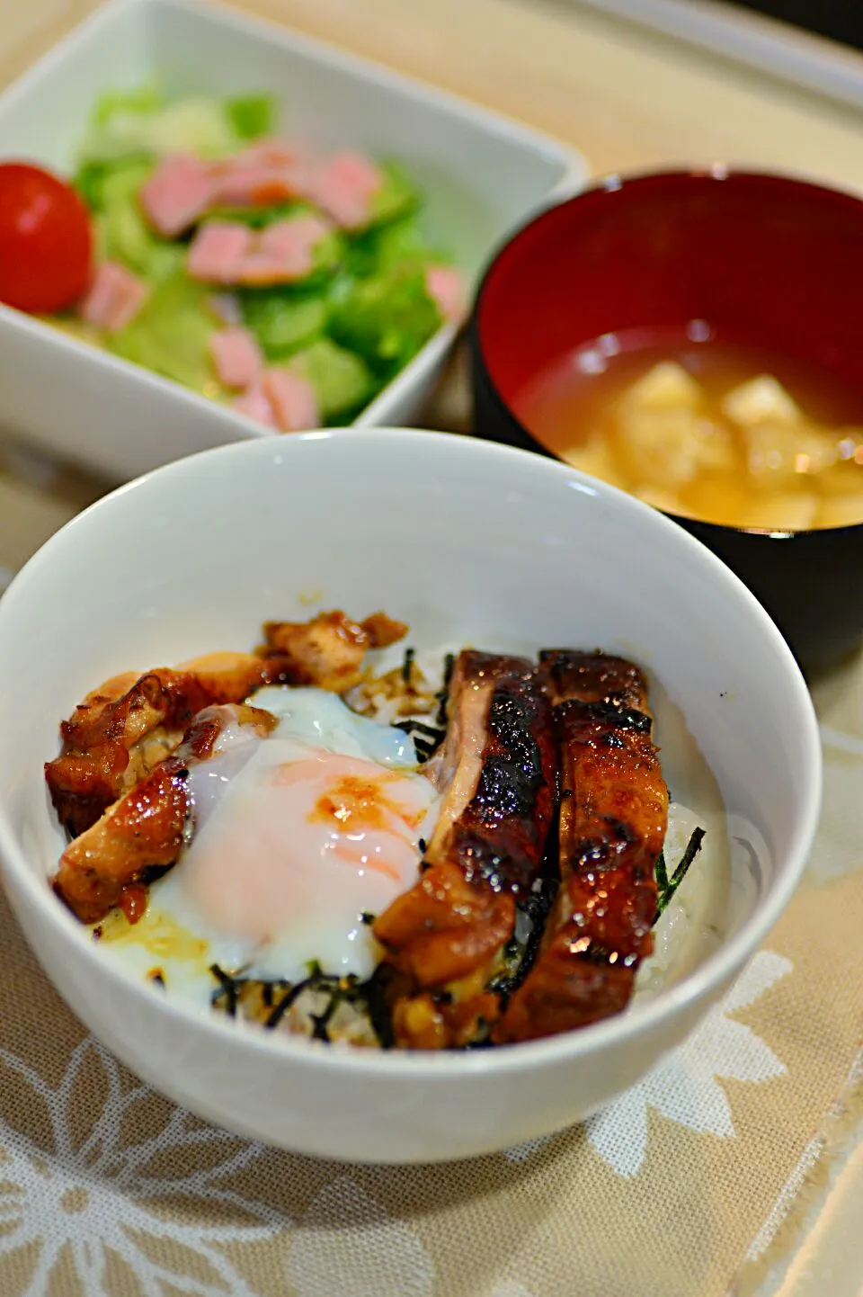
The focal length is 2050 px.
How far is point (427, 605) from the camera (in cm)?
40.8
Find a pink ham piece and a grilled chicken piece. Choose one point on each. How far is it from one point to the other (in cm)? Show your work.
Pink ham piece: at (255, 252), depth ≈ 51.9 cm
Grilled chicken piece: at (598, 850), depth ≈ 33.9 cm
Difference in the image plane ≈ 15.1 cm
Depth difference = 51.9 - 33.9 = 18.0 cm
Distance = √(difference in the image plane² + depth difference²) = √(15.1² + 18.0²) = 23.5 cm
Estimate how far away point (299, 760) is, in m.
0.354
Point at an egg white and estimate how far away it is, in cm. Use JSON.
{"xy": [290, 841], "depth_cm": 34.1}
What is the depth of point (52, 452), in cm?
47.1
